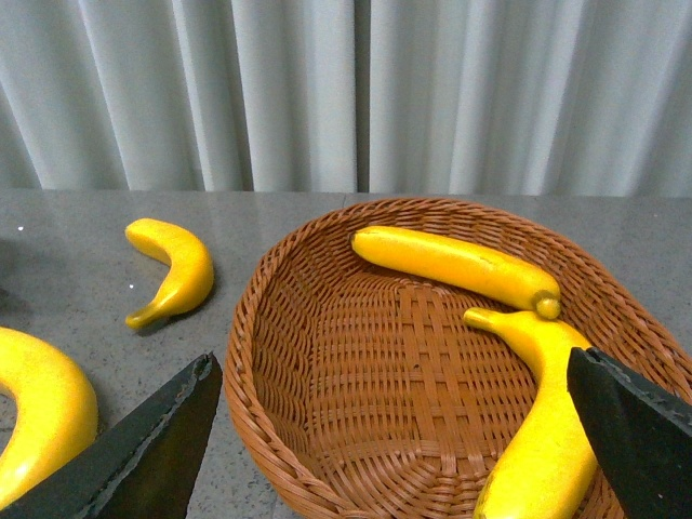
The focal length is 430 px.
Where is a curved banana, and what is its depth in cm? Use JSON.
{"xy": [541, 434], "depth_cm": 21.6}
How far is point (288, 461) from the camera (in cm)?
17.6
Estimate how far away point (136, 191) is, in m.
0.656
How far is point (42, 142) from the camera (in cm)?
65.0
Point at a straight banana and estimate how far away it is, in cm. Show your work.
Location: (454, 265)
Edge pixels: (357, 231), (559, 297)
Size in the image = sqrt((559 - 357)^2 + (297 - 231)^2) = 213 px
True size ≈ 17.7 cm
Depth = focal length * true size / size in the image = 430 * 17.7 / 213 = 35.7 cm
